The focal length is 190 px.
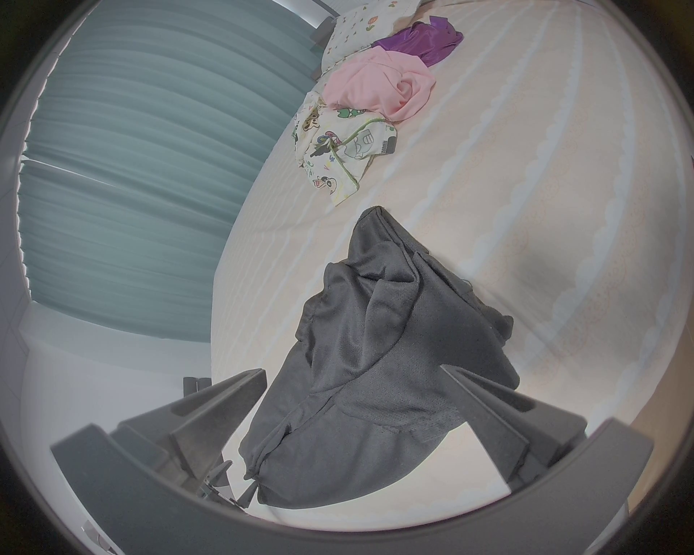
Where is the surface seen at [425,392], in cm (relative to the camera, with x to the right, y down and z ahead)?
(5.9, 8.5, 12.1)

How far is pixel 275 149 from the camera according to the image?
2.795 feet

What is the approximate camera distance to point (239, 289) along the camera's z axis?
0.578m

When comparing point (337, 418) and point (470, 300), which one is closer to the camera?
point (470, 300)

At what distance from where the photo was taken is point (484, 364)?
9.2 cm

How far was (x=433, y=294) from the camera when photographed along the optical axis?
0.132m

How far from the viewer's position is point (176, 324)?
163.1cm

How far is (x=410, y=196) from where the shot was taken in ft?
0.627

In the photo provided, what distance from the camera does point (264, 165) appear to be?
37.04 inches

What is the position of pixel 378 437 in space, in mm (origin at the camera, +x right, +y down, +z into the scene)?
(30, 149, 142)

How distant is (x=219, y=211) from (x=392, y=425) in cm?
170.4

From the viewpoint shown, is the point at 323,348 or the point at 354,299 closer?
the point at 354,299

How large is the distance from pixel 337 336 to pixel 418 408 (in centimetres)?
10.9

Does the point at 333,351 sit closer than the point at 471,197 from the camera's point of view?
No

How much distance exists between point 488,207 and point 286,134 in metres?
1.022

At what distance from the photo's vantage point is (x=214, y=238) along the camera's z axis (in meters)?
1.391

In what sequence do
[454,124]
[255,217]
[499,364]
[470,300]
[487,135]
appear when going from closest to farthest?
[499,364] < [470,300] < [487,135] < [454,124] < [255,217]

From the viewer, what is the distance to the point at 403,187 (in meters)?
0.200

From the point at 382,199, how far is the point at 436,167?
0.243 ft

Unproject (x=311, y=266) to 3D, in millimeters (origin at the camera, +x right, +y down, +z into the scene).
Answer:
(-55, -19, 294)

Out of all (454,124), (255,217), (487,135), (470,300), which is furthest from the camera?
(255,217)

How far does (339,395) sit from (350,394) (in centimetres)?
1.7

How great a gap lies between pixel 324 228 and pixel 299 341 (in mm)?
176
